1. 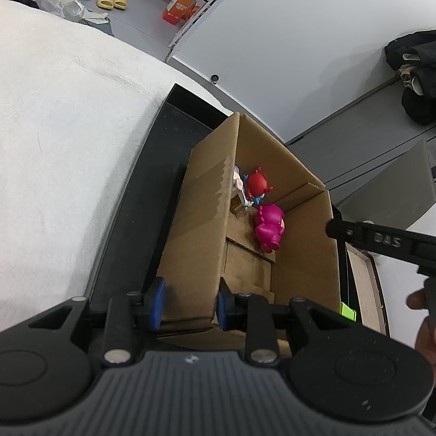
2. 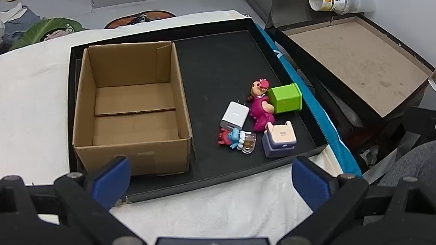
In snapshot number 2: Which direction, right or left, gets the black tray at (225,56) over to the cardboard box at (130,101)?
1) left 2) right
1
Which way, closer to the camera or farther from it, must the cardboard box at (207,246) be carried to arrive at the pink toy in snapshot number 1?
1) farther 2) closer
1
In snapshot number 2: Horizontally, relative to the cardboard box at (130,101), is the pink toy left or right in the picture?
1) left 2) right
2
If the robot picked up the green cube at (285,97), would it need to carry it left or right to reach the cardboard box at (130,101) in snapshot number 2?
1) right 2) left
2
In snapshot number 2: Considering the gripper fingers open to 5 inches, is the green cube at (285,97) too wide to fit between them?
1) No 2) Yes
1
